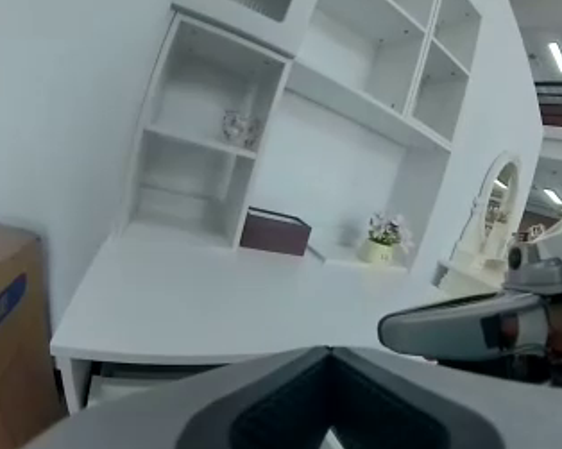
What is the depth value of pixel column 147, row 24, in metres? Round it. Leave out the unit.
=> 0.52
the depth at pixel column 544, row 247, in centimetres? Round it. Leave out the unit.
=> 13
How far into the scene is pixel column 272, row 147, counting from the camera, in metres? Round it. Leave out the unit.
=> 0.85
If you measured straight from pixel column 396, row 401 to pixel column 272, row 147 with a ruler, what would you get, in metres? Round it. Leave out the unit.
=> 0.84
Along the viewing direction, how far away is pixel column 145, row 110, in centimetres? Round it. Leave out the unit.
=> 51
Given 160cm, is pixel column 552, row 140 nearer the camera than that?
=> no
